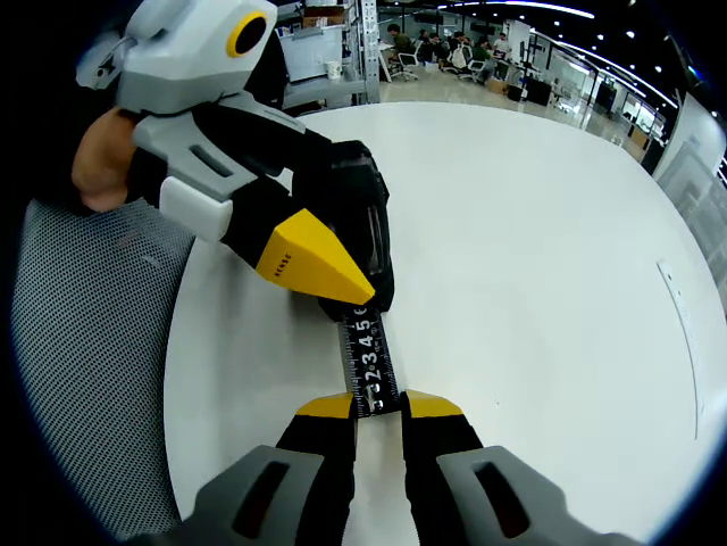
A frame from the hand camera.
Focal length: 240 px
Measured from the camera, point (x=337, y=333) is 146 millimetres away.
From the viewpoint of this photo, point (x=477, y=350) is 133 millimetres away.
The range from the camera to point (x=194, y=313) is 159 millimetres.
